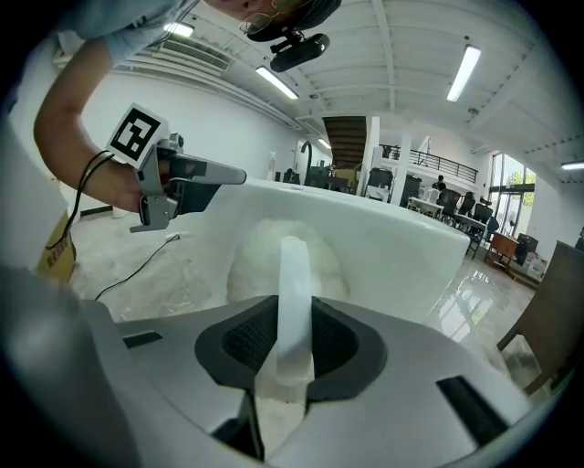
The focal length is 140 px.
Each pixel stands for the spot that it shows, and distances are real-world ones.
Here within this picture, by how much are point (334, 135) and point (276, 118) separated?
6.416 ft

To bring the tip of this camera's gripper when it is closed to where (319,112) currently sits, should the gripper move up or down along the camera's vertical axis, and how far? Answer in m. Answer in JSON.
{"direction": "up", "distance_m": 3.279}

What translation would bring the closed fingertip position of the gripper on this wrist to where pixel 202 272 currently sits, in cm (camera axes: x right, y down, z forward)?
(-52.7, 20.2, 59.7)

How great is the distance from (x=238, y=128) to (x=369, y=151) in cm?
357.1

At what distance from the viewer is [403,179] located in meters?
2.426

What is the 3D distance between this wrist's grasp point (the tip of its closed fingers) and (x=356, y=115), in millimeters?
4260

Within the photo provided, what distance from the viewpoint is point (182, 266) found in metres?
0.717

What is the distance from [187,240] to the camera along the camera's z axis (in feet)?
3.272

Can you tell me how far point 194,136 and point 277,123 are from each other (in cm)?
268.6

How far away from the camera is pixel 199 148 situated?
2.639 m

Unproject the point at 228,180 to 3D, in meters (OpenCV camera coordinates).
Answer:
(-0.096, -0.072, 0.188)

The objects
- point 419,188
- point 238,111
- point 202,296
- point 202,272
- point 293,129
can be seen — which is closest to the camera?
point 202,296

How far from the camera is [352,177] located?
3.162 metres

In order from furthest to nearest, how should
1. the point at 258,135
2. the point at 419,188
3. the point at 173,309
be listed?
1. the point at 258,135
2. the point at 419,188
3. the point at 173,309

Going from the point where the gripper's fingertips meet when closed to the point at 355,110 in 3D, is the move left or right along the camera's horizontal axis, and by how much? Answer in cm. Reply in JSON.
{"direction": "right", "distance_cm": 151.3}

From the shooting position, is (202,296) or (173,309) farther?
(202,296)

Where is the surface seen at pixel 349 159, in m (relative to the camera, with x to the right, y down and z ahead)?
(2.001, -2.515, 4.499)

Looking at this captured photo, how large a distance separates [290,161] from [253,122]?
201.4 centimetres

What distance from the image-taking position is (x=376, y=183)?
298.6cm

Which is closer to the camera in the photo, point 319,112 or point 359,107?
point 359,107

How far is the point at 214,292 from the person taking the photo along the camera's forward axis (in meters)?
0.589

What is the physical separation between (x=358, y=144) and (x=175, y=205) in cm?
503.5

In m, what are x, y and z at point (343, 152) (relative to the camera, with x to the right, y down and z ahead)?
(1.755, -2.703, 4.347)

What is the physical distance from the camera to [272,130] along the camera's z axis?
3.907 m

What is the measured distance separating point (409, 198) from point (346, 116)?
279.8cm

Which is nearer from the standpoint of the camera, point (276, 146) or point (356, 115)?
point (356, 115)

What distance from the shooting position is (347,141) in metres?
3.885
